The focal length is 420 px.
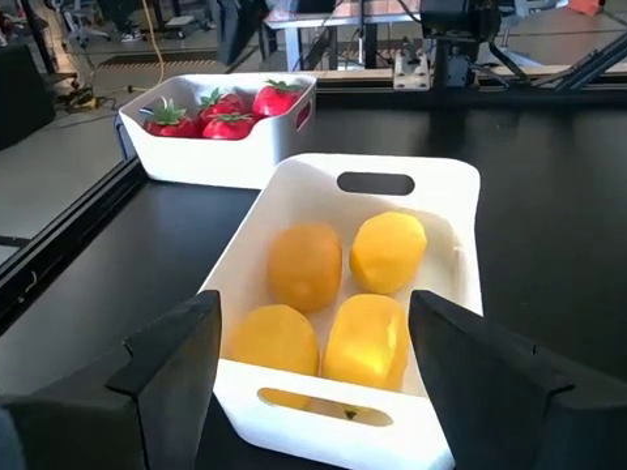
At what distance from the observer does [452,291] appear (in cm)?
29.5

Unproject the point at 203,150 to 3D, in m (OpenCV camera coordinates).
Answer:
(-0.111, -0.084, 0.416)

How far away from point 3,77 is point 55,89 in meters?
0.663

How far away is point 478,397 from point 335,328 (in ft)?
0.515

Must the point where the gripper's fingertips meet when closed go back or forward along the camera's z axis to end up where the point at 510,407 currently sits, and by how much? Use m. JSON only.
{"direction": "back", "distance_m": 0.041}

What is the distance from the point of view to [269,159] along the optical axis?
413 mm

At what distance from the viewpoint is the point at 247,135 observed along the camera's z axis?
433 mm

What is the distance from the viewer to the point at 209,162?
0.424 meters

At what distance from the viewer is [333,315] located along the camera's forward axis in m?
0.288

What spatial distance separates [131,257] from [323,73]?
0.515 m

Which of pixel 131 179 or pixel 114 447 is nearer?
pixel 114 447

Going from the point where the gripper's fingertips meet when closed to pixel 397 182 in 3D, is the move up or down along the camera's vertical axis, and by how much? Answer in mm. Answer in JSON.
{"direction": "up", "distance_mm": 60}

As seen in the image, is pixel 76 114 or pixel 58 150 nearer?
pixel 58 150

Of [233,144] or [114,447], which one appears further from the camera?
[233,144]

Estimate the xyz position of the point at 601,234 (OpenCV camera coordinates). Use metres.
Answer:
(0.230, 0.000, 0.354)

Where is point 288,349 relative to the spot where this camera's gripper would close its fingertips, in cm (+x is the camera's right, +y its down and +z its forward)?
(-1.6, 4.0, 11.2)

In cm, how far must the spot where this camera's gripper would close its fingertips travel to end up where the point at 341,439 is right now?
11.0

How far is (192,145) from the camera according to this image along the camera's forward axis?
1.357 feet

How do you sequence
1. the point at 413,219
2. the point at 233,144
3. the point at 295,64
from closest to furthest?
the point at 413,219 < the point at 233,144 < the point at 295,64

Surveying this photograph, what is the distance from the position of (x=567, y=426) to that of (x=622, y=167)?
1.559ft

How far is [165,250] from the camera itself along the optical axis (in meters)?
0.370

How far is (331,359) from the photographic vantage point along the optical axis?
0.731 feet

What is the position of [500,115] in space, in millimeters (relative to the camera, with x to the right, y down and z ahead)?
(239, -153, 559)

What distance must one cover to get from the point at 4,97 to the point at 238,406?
3.615m

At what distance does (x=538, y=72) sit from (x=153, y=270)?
1.934 ft

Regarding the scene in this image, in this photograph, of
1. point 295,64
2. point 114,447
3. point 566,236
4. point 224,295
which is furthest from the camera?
point 295,64

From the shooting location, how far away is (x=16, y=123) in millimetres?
2962
